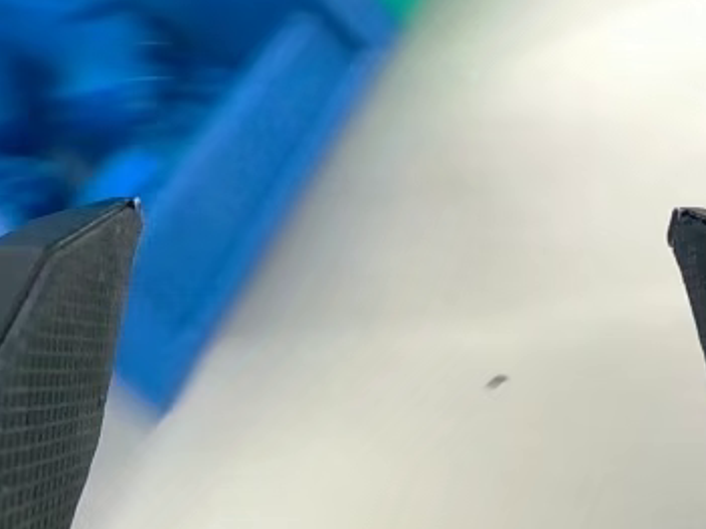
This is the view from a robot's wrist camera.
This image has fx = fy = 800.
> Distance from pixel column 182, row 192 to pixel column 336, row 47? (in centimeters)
6.0cm
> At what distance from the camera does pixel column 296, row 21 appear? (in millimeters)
195mm
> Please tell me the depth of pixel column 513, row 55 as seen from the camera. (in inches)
9.4in
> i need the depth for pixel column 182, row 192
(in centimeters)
16.7cm
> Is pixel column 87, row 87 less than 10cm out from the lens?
no
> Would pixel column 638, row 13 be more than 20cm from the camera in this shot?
yes
